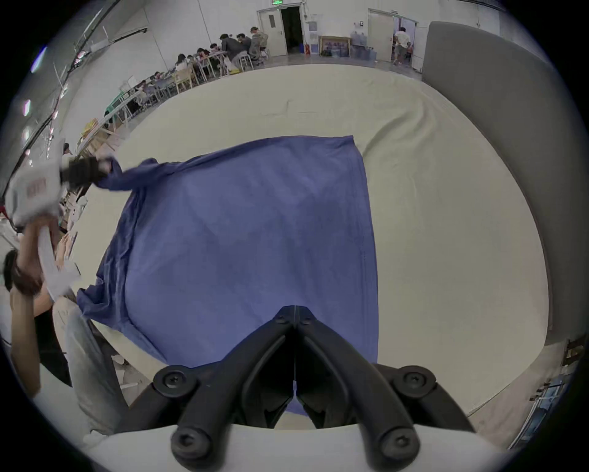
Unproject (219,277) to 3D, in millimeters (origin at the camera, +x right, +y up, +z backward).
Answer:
(-99, -54, -213)

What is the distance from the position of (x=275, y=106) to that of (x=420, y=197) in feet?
1.440

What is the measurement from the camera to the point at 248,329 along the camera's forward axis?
186mm

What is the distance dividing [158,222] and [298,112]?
1.353 feet

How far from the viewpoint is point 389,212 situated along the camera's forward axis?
223 millimetres

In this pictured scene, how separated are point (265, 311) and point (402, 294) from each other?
16.5cm

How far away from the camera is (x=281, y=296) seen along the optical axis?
19.8cm

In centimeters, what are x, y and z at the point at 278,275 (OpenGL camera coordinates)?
(-1.9, -4.7, -20.7)

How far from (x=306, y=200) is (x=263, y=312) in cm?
15.8

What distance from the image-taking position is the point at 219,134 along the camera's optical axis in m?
0.372

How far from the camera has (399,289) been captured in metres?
0.178

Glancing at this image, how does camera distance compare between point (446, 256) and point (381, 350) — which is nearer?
point (381, 350)

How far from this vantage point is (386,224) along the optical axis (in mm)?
216

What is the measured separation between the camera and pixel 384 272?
190 millimetres

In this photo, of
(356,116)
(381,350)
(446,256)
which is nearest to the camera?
(381,350)

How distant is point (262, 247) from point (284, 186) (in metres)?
0.101

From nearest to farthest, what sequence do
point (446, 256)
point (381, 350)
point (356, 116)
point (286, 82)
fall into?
point (381, 350)
point (446, 256)
point (356, 116)
point (286, 82)

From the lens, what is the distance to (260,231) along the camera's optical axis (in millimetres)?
229

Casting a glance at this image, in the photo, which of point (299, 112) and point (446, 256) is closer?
point (446, 256)

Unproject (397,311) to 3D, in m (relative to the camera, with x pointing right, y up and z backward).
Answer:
(0.120, -0.087, -0.168)

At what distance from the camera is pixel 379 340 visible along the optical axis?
15.8cm

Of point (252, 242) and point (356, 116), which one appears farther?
point (356, 116)

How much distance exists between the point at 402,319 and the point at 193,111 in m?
0.899
